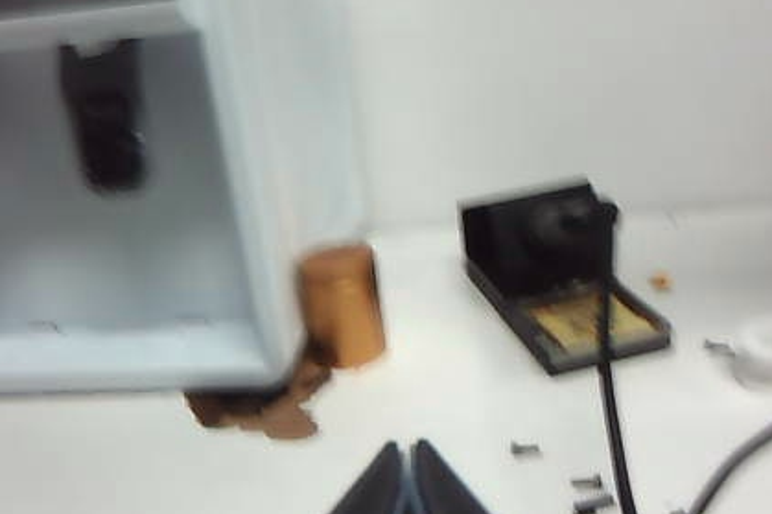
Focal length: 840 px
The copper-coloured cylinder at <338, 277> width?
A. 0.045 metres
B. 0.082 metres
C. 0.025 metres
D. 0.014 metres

A

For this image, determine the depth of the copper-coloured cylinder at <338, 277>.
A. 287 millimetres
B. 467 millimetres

B

